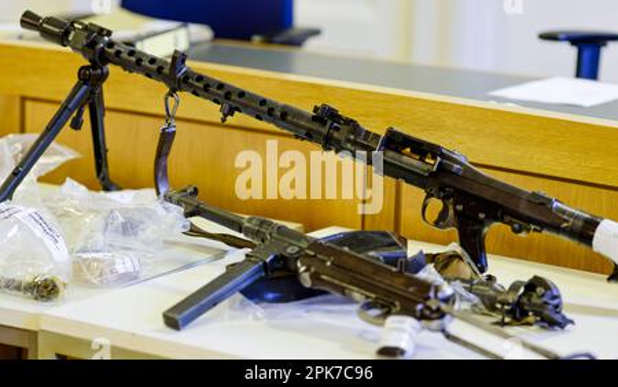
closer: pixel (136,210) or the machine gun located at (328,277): the machine gun located at (328,277)
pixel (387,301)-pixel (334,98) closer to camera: pixel (387,301)
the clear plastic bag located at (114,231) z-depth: 3.50 meters
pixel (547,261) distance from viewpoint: 3.56 meters
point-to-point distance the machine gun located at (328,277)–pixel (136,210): 0.60 meters
